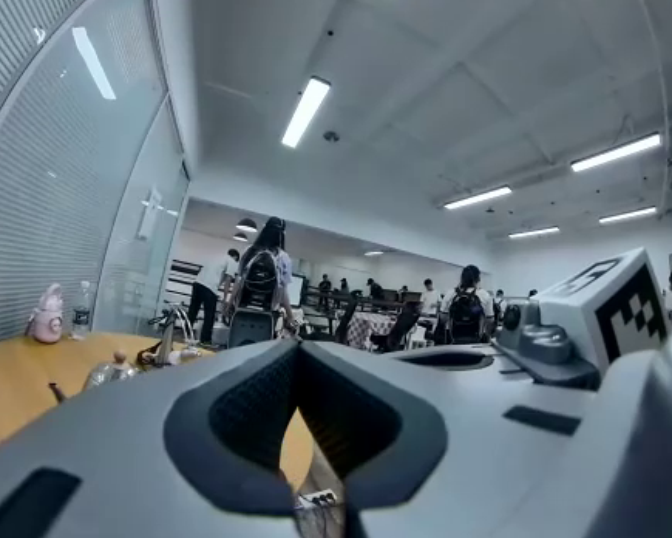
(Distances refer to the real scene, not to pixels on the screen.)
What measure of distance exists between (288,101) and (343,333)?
10.547 ft

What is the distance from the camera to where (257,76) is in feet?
7.24

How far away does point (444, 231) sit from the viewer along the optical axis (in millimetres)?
5475

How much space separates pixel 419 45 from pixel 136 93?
8.512 ft

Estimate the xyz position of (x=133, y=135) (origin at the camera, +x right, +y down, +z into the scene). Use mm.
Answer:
(-1239, -801, 960)

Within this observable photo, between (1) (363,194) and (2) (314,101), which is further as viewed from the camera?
(1) (363,194)

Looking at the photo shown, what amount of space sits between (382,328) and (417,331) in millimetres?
960

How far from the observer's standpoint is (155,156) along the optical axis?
1.39m

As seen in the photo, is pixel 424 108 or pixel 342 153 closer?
pixel 424 108

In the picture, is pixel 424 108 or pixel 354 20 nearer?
pixel 354 20

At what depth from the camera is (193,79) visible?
149.8cm

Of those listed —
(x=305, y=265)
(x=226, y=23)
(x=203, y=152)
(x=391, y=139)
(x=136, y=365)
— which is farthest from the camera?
(x=305, y=265)

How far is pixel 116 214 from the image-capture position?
42.28 inches

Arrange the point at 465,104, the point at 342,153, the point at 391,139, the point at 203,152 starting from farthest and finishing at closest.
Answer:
the point at 342,153, the point at 391,139, the point at 203,152, the point at 465,104

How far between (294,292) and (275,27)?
3092mm

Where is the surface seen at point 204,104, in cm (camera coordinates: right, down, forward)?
(-157.9, -201.4, 213.7)

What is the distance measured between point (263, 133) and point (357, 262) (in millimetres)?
3575

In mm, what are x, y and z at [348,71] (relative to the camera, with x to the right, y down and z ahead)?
(228, -2272, 2168)

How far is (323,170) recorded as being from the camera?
3.99 metres

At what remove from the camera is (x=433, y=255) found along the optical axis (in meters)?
5.28

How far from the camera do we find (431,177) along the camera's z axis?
445.6cm

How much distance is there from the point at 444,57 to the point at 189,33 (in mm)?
2501

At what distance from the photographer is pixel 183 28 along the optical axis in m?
0.88
